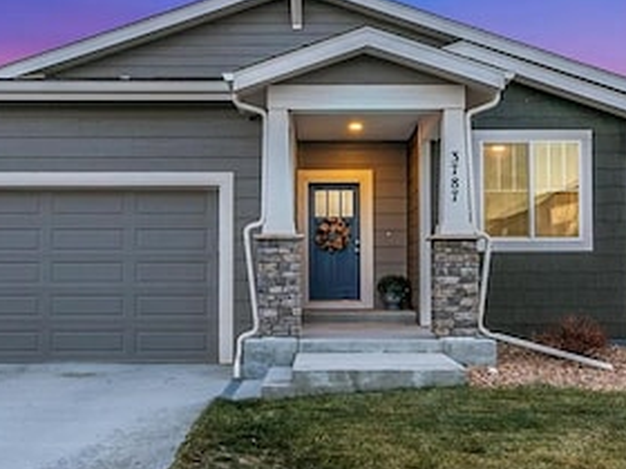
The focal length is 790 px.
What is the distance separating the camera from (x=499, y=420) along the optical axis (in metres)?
6.21

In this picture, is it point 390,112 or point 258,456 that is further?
point 390,112

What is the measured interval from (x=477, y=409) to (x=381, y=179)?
18.3 feet

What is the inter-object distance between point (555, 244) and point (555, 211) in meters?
0.45

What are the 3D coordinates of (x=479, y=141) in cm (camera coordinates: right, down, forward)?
(224, -125, 1050)

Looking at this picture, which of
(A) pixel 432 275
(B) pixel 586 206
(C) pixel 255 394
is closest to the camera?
(C) pixel 255 394

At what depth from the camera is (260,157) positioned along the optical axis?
33.1 ft

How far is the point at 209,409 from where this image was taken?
6898 millimetres

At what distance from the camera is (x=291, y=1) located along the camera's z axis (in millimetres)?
11739

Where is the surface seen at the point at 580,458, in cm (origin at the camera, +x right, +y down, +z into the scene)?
(172, 144, 513)

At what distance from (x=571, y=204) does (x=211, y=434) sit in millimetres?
6457

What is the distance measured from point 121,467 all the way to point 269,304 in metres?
3.63

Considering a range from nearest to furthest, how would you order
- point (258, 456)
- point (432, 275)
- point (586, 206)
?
point (258, 456), point (432, 275), point (586, 206)

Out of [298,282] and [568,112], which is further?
[568,112]

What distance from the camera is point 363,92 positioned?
8.74m

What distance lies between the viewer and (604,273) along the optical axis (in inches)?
411

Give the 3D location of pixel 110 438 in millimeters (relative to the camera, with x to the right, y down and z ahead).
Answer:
(-1492, 1506, 5956)

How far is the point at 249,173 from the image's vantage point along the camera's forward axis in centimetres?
1010

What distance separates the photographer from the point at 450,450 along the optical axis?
5343mm

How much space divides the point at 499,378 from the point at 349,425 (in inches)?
98.5

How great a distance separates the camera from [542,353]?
9434mm

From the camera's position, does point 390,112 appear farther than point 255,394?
Yes

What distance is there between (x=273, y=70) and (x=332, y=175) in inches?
135
